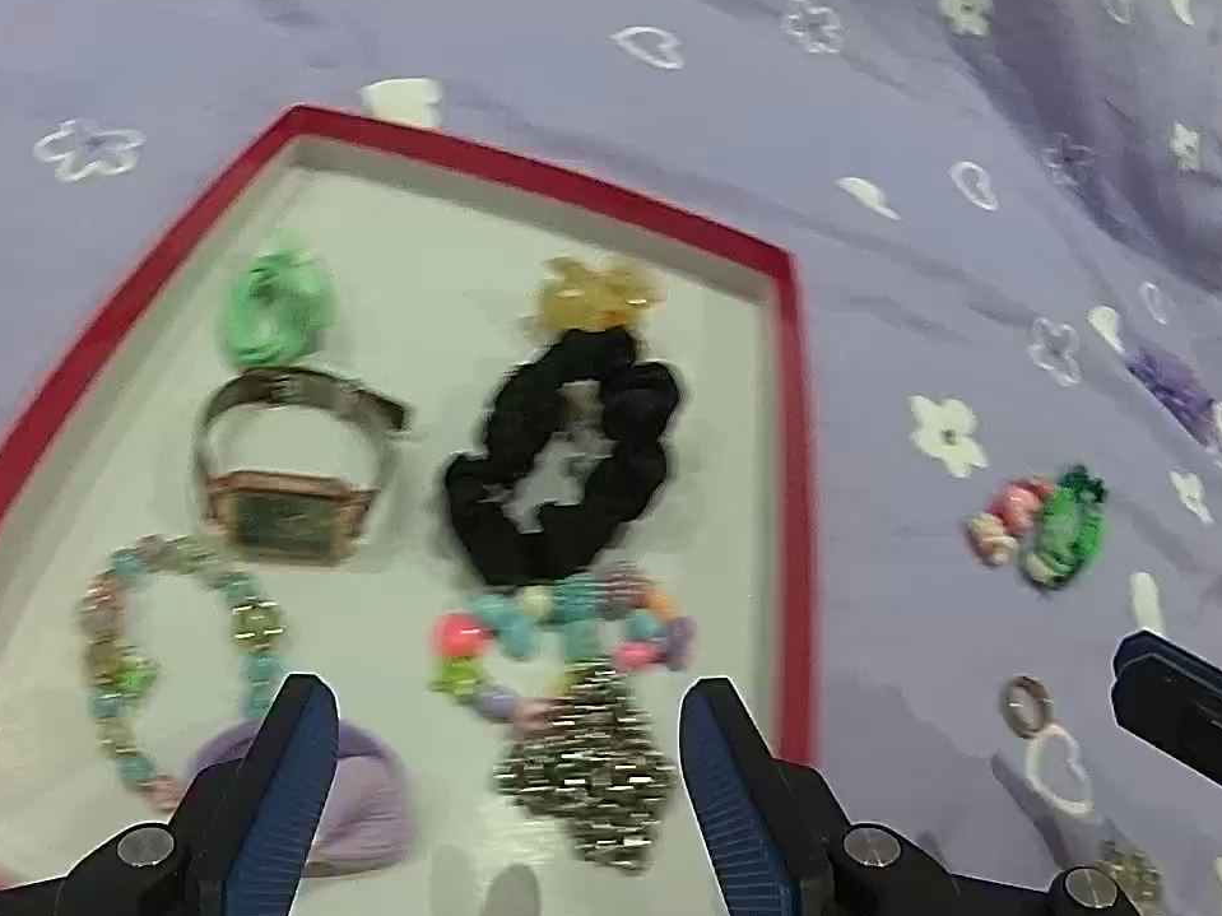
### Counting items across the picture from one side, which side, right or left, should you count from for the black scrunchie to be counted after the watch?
Left

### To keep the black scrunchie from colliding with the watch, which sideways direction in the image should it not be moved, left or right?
Left

